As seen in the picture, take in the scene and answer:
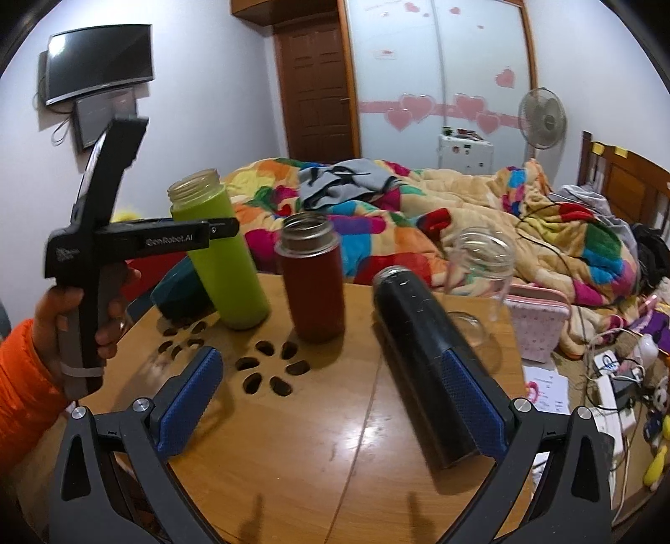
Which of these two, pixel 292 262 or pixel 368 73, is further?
pixel 368 73

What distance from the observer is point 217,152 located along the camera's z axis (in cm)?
174.1

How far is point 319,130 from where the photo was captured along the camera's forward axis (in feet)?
8.170

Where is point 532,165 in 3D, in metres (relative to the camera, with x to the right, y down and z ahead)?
(0.725, -0.398, 0.642)

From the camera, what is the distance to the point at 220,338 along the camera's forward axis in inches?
11.50

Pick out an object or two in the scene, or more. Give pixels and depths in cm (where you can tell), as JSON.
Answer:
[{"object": "black bottle", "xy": [423, 359], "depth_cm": 18.9}, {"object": "colourful blanket", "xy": [460, 209]}, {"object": "counter", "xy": [314, 439], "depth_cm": 18.6}, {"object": "clear glass cup", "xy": [481, 268]}, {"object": "brown bottle", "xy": [312, 280], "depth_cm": 23.1}]

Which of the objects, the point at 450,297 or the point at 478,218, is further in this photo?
the point at 478,218

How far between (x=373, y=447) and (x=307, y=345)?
5.22 inches

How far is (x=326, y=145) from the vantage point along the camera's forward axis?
2.582 m

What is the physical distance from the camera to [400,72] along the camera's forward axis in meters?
1.502

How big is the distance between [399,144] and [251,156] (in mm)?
1360

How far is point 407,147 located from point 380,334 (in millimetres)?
2048

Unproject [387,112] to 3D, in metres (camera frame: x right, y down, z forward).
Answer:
(0.476, -1.334, 1.749)

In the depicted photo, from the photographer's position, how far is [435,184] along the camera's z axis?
0.929 metres

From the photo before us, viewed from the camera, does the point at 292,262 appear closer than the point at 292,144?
Yes

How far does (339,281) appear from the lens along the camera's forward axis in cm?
24.8

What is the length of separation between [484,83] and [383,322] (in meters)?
2.221

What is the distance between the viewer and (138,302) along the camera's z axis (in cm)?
51.4
